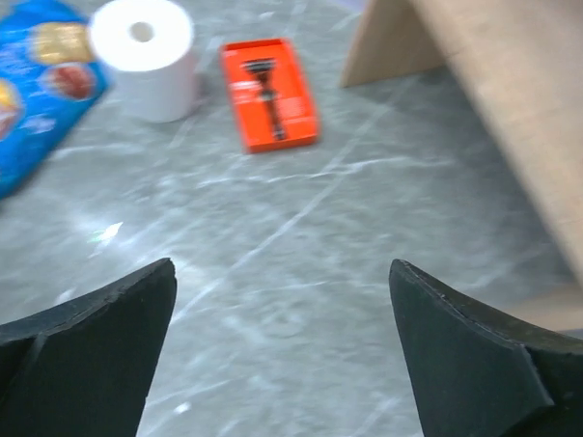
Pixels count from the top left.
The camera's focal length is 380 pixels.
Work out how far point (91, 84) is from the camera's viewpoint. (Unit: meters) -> I'd say 0.495 meters.
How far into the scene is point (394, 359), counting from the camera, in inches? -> It's 17.2 inches away.
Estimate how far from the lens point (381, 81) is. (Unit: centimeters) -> I'd say 58.1 centimeters.
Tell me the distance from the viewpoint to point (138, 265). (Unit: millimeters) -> 440 millimeters or so.
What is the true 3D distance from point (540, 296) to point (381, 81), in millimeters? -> ~375 millimeters
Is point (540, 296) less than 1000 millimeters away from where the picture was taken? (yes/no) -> yes
